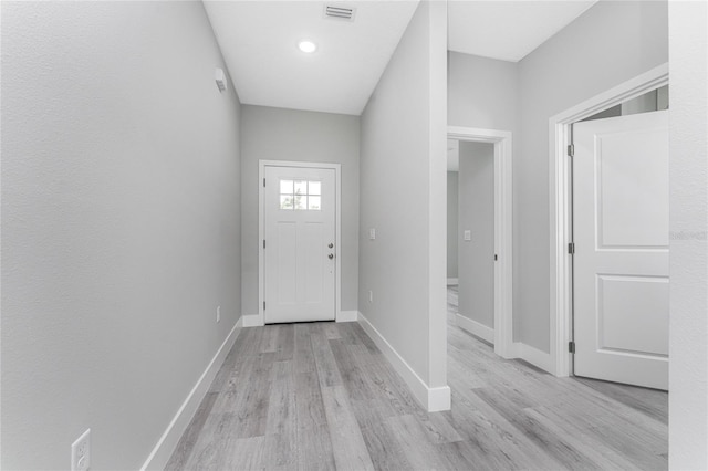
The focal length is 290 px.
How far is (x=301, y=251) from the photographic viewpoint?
12.2 ft

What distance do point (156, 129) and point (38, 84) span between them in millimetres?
650

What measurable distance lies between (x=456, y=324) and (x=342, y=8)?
135 inches

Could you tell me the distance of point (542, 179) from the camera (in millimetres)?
2477

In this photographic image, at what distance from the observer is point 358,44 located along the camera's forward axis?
241 centimetres

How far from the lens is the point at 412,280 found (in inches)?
84.1

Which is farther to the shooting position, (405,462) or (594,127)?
(594,127)

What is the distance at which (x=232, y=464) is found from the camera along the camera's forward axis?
4.58ft

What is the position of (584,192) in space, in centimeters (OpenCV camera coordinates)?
(181, -33, 229)

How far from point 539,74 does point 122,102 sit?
9.81 ft

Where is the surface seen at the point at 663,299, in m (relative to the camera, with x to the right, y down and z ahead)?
(2.16, 0.45, 2.04)

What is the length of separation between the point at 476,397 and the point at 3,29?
2638 mm

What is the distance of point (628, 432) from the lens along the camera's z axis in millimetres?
1642

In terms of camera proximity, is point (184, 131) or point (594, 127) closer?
point (184, 131)

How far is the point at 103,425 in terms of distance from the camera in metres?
0.97

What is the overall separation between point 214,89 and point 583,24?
2818 millimetres

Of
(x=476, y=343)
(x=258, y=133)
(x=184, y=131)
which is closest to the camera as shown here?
(x=184, y=131)

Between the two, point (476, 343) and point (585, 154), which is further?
point (476, 343)

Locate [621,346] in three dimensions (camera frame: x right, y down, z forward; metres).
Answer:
(2.00, 0.83, 2.18)

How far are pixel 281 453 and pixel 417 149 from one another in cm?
197

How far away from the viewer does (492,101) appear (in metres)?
2.66

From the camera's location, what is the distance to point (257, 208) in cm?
361

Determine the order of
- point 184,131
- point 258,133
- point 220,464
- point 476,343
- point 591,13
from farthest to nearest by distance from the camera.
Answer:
point 258,133, point 476,343, point 591,13, point 184,131, point 220,464
